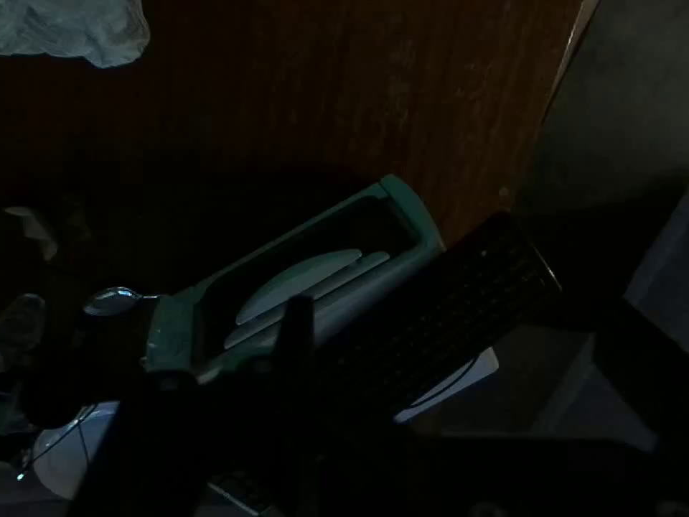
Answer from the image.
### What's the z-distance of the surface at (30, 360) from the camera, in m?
0.728 meters

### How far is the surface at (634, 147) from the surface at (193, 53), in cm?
162.1 centimeters

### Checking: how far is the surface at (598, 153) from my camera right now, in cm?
172.0 centimeters

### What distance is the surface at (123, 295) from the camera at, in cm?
69.2 centimeters

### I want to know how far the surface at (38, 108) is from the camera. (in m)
0.581 meters

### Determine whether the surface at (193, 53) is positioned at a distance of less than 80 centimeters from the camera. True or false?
true

